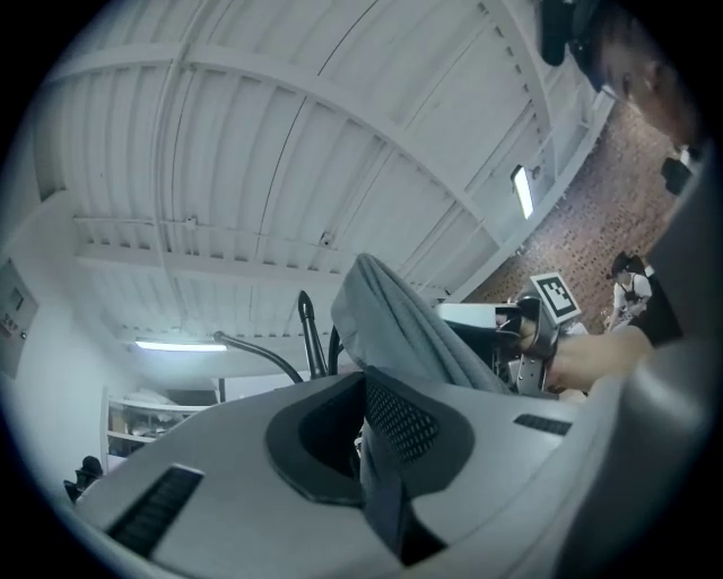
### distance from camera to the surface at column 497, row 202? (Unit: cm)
195 centimeters

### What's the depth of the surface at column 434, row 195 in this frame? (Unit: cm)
159 centimeters

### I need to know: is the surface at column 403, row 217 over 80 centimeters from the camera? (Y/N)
Y

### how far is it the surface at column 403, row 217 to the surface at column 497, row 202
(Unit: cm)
163 centimeters

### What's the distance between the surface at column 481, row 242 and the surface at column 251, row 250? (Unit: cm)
330 centimeters

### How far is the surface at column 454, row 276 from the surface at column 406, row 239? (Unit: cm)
182 centimeters

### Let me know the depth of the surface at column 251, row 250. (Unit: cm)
135 centimeters

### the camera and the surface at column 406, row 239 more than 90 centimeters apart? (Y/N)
Y

